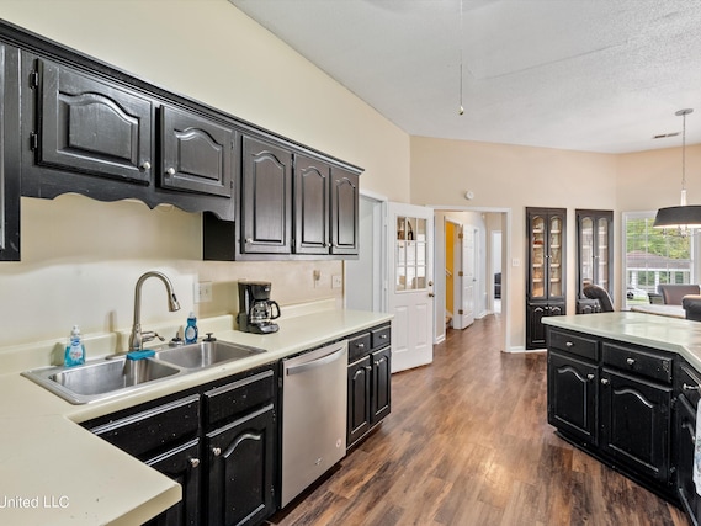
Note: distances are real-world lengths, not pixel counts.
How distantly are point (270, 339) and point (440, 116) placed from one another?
3460 mm

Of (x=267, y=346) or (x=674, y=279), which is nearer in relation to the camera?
(x=267, y=346)

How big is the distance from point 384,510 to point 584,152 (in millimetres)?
5971

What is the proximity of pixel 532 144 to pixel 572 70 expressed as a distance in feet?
7.52

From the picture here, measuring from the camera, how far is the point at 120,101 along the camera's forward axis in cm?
158

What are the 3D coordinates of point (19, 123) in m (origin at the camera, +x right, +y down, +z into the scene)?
(-1.14, -0.48, 1.29)

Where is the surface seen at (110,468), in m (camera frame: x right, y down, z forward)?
(-0.59, 0.50, 0.92)

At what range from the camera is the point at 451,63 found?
3213mm

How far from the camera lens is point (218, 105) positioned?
7.89 ft

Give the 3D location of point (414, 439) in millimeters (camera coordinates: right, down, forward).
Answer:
(496, 1364, 2877)

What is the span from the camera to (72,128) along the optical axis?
4.67ft

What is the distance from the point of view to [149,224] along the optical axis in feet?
6.70

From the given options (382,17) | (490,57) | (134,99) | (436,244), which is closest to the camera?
(134,99)

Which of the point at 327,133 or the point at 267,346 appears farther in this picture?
the point at 327,133

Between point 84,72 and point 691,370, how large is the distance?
308 cm

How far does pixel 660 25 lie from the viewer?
104 inches

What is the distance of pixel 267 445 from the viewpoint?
1890 mm

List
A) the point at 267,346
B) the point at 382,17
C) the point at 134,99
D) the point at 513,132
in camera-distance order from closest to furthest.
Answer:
the point at 134,99 < the point at 267,346 < the point at 382,17 < the point at 513,132

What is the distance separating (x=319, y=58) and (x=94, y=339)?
8.85 feet

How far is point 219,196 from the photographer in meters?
2.06

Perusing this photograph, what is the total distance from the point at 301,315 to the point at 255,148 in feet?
4.55

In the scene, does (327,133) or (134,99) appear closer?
(134,99)

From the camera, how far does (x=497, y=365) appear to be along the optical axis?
15.9 feet
